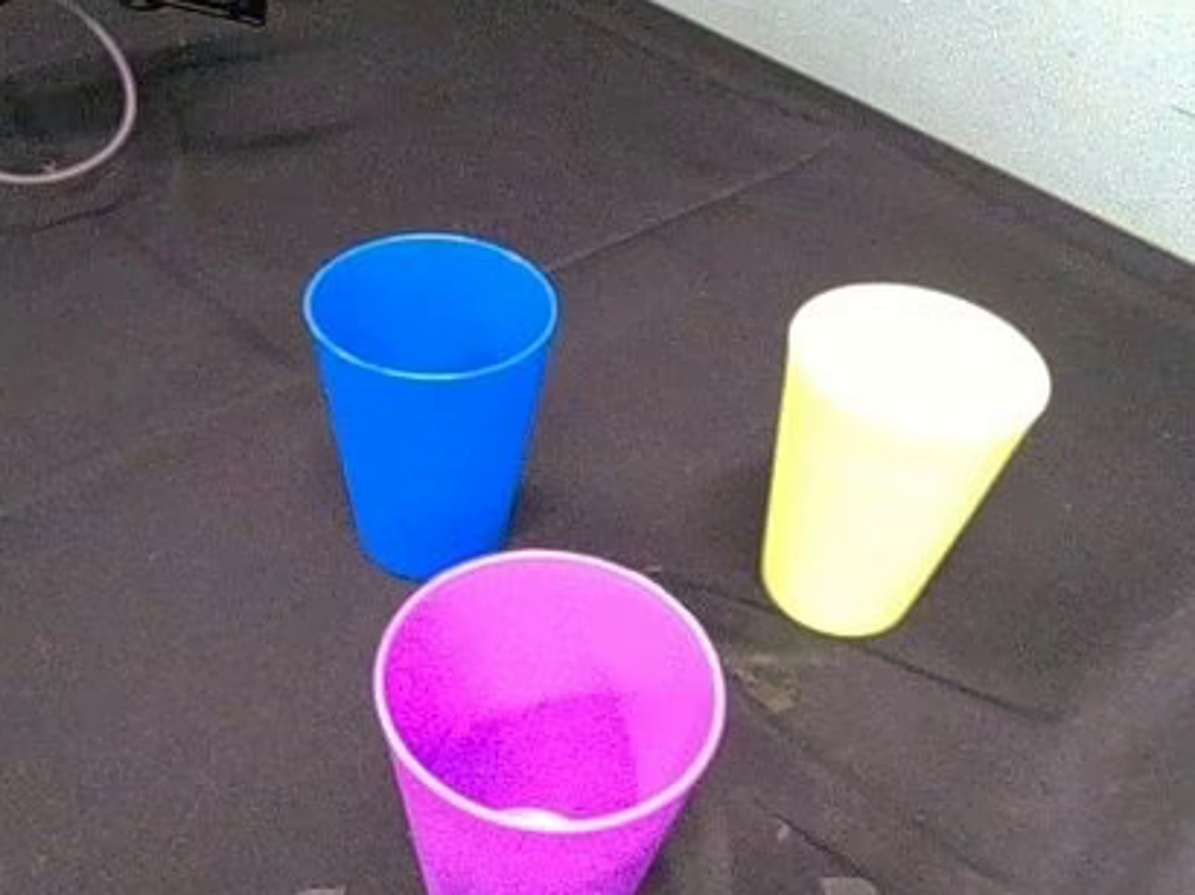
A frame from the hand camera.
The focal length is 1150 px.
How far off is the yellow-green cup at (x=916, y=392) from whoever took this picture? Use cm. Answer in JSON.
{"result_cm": 31.2}

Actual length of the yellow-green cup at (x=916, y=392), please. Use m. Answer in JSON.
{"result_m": 0.093}

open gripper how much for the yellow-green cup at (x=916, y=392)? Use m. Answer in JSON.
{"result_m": 0.054}

